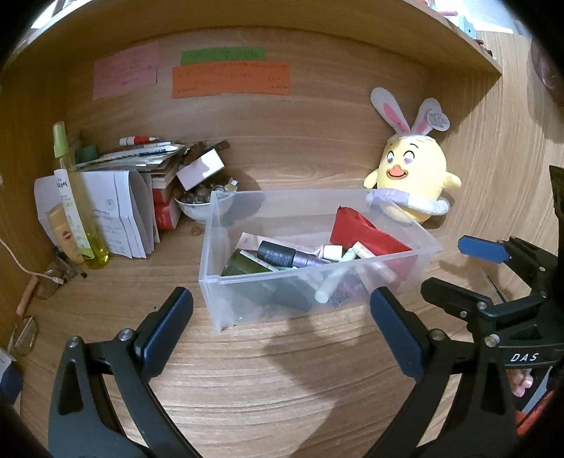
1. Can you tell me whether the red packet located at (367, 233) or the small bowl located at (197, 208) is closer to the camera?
That's the red packet.
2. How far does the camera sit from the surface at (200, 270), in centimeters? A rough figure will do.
Approximately 16 cm.
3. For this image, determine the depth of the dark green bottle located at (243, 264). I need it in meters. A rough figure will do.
The dark green bottle located at (243, 264) sits about 0.20 m away.
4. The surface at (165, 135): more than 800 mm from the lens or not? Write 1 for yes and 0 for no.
0
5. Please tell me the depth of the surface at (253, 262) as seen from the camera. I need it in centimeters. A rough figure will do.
About 21 cm from the camera.
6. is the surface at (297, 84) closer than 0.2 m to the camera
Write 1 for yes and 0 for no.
0
